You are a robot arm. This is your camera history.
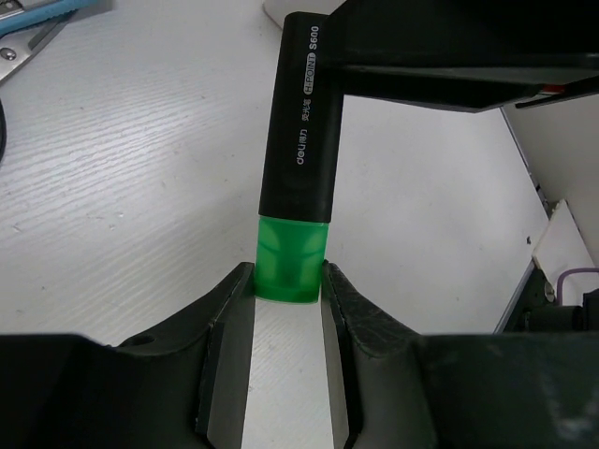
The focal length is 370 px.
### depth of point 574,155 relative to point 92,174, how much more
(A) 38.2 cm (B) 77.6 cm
(A)

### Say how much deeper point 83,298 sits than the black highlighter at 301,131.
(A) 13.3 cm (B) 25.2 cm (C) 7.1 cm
(C)

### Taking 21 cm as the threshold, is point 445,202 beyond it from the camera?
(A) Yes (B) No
(A)

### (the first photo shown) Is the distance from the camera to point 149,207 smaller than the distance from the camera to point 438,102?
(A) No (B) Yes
(A)

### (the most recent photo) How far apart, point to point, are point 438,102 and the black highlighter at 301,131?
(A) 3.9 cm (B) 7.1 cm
(B)

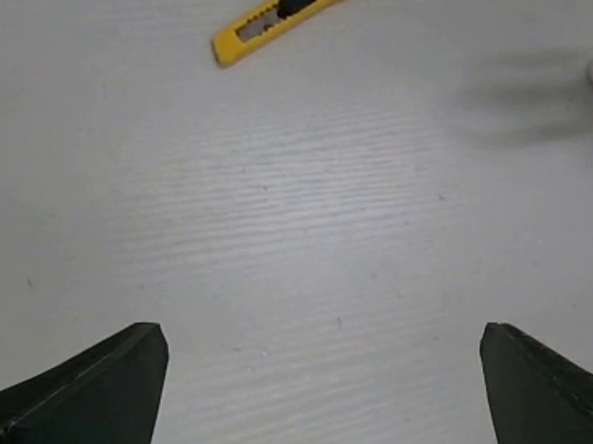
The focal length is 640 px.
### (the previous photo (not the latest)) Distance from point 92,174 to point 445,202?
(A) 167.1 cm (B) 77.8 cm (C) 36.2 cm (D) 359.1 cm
(C)

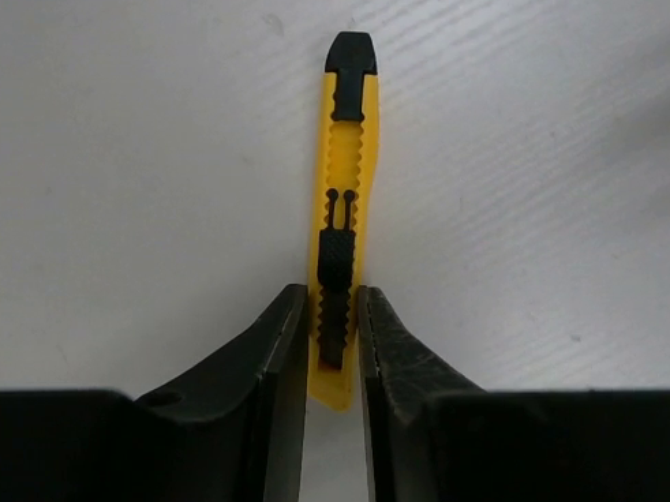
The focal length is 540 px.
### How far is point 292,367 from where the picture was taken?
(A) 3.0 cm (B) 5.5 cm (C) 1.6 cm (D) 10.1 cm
(D)

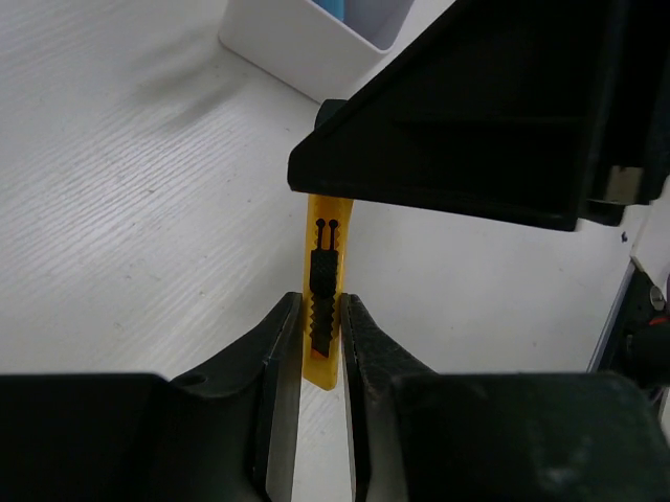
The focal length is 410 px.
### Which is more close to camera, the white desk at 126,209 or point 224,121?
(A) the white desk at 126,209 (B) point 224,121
(A)

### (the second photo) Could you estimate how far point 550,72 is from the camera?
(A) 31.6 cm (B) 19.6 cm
(A)

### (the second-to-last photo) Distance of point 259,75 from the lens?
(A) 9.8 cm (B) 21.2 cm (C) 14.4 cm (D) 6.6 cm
(C)

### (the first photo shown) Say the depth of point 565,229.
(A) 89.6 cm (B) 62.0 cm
(B)

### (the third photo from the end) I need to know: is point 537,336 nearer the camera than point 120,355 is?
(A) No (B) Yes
(A)

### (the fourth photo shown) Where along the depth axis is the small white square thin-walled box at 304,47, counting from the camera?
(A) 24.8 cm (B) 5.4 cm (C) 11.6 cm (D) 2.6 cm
(A)

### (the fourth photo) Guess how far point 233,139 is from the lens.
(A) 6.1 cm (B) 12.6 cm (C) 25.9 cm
(C)

